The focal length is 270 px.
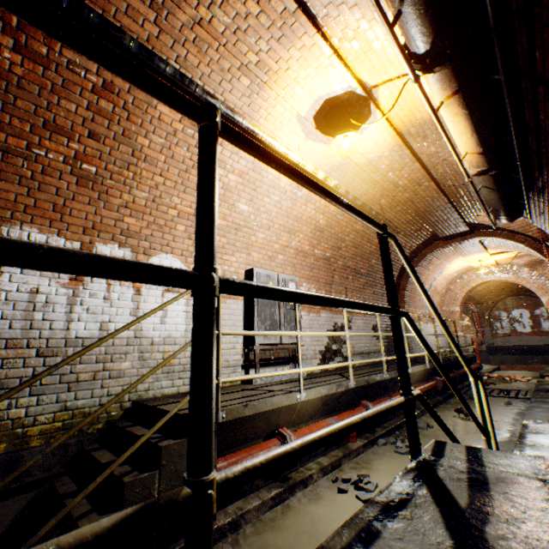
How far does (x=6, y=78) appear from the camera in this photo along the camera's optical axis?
2619 mm

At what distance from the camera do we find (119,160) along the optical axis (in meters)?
3.43

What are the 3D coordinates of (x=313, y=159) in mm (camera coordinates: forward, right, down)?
(4875, 693, -2034)

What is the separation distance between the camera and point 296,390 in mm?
3529

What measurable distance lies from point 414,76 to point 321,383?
3.72 m

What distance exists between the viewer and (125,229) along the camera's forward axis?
3602 millimetres

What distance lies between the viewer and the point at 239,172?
175 inches

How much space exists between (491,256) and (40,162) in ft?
46.1

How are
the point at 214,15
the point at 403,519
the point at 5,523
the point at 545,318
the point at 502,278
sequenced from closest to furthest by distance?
the point at 403,519
the point at 5,523
the point at 214,15
the point at 502,278
the point at 545,318

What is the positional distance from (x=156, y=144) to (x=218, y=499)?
4.05m

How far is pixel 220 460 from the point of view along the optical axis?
2.59 meters

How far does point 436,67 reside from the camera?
6.76 feet

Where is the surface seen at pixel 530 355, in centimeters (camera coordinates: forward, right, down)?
(2073, 1934, 612)

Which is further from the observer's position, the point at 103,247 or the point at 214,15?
the point at 103,247

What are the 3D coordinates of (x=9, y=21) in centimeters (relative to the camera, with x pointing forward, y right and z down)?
(245, -237, -225)

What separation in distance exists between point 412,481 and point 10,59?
441cm

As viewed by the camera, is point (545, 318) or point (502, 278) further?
point (545, 318)

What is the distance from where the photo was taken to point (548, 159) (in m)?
3.59

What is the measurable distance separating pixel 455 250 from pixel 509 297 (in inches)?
770

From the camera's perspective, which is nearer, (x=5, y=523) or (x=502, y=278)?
(x=5, y=523)

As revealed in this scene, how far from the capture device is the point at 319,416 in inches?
155

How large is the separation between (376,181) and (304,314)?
10.4ft

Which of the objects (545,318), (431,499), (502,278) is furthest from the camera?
(545,318)
